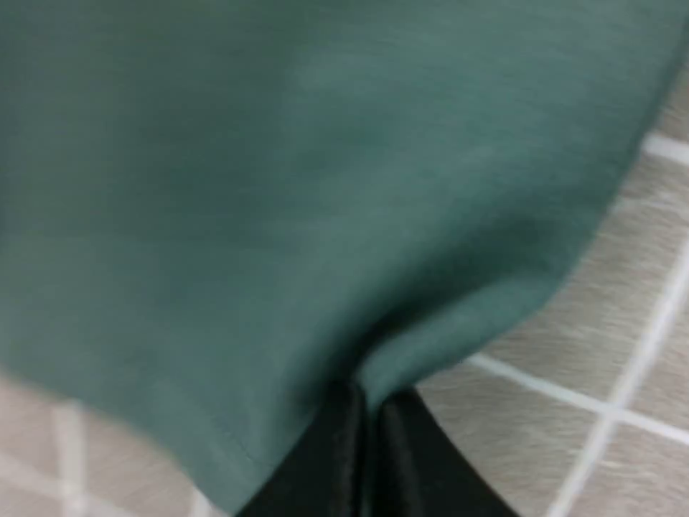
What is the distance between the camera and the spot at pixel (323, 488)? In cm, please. around 7.9 cm
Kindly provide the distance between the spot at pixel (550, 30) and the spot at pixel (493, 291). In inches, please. around 1.9 in
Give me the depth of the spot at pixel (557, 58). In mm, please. around 107 mm
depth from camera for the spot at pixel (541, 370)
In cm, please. around 13.2 cm
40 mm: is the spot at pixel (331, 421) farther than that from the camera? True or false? true
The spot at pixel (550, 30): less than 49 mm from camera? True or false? false
